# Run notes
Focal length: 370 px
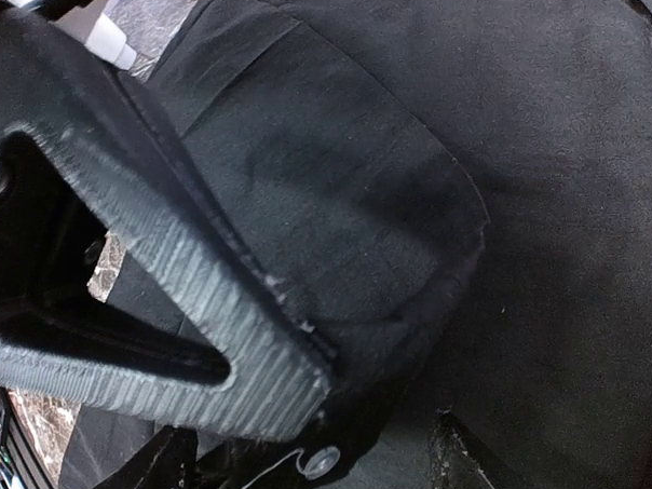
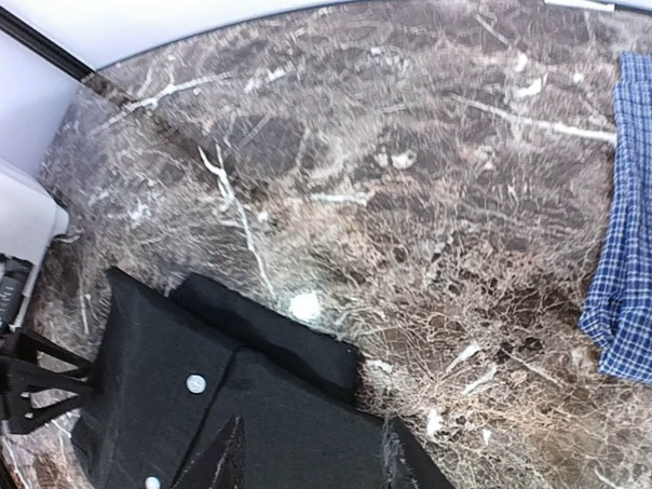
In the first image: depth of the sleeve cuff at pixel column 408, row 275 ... 16.0cm
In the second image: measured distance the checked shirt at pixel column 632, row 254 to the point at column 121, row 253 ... 41.2cm
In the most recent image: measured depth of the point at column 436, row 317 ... 20.2cm
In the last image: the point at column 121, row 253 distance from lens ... 33.6cm
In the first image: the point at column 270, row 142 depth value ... 20.8cm
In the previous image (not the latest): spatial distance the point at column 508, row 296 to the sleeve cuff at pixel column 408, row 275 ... 4.5cm
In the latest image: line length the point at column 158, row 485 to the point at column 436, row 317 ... 22.8cm
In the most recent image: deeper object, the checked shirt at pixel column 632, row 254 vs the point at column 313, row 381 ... the point at column 313, row 381
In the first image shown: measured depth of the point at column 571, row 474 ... 10.5cm
